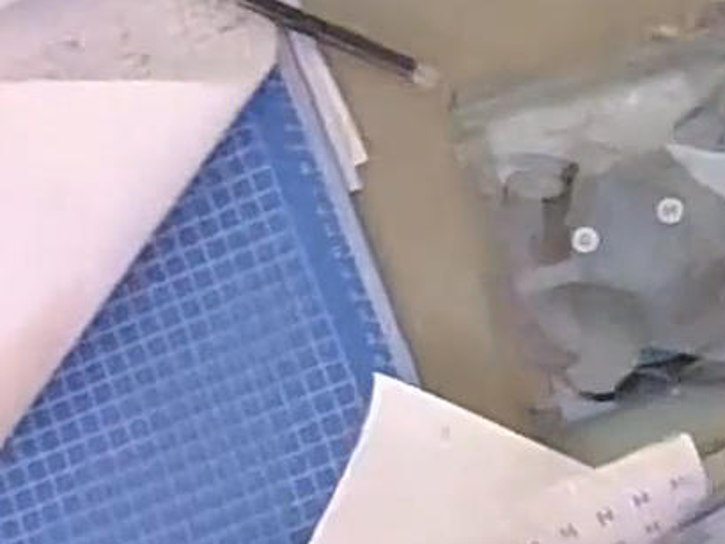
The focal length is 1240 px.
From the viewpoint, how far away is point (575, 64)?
1.728 ft

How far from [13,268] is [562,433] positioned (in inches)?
8.88

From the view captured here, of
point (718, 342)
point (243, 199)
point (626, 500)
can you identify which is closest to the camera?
point (626, 500)

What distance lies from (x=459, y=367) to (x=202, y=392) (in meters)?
0.112

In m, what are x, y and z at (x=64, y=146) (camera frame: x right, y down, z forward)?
(-0.112, -0.047, 0.480)

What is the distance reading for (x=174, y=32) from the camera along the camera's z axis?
1.815 ft

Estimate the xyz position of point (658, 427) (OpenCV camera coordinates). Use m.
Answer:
(0.120, 0.063, 0.496)

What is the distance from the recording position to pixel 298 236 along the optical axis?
1.765 ft

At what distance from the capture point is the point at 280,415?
53.0cm

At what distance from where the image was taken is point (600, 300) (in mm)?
507

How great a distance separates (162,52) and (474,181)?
14.9cm

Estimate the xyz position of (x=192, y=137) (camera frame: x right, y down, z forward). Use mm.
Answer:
(-69, -55, 517)

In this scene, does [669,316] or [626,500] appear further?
[669,316]

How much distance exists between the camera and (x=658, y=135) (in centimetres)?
51.0

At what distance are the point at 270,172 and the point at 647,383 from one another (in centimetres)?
18.4

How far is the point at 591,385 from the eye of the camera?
1.657 feet

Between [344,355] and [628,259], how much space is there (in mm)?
125

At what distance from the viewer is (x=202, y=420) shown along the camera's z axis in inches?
21.18

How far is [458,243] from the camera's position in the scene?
0.525m

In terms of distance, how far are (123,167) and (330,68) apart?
103 millimetres

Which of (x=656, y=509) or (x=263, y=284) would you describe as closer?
(x=656, y=509)

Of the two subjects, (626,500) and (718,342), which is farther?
(718,342)

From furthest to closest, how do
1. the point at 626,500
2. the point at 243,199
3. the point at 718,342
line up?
the point at 243,199, the point at 718,342, the point at 626,500
